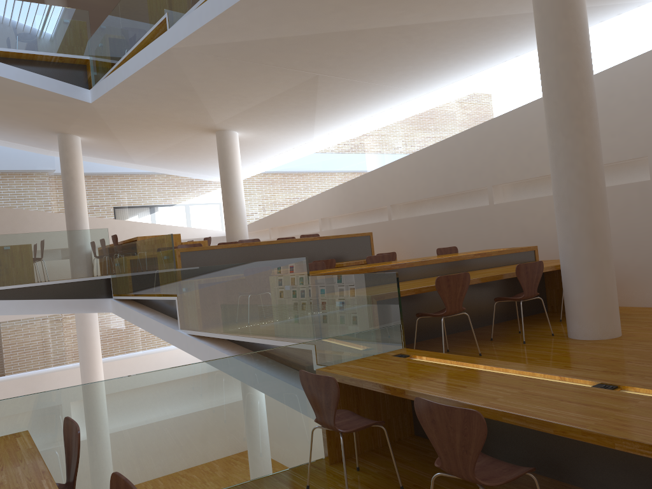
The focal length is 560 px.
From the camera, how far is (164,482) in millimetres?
3195

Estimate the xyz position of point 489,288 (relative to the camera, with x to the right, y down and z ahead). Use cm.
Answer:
(177, 47, 613)

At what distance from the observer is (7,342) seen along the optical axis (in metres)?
12.4

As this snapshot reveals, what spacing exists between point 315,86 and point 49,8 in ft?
14.9

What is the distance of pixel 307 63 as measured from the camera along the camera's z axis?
7308 mm

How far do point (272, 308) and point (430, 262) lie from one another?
166 centimetres

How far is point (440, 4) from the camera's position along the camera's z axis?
18.7ft

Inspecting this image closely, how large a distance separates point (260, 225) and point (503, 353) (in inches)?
382

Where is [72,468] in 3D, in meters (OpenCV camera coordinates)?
(-1.13, 1.00, 2.51)

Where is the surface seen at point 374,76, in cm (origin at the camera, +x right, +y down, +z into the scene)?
(67, -234, 786)

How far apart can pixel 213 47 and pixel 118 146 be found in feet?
20.9

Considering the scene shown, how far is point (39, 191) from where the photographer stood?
42.4ft

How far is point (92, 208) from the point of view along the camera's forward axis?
44.4ft

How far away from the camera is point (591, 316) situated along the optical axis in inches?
187

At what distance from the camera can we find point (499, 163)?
771 centimetres

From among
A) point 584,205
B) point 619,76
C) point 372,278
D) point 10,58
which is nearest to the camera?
point 372,278

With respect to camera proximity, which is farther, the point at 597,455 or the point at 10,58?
the point at 10,58

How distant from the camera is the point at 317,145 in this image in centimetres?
1162

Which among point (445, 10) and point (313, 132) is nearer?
point (445, 10)

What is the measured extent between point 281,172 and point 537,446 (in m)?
10.4

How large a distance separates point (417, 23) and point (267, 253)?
141 inches

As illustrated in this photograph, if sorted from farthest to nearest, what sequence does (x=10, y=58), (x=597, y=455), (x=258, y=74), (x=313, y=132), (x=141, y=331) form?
(x=141, y=331), (x=313, y=132), (x=10, y=58), (x=258, y=74), (x=597, y=455)

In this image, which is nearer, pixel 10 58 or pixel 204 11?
pixel 204 11
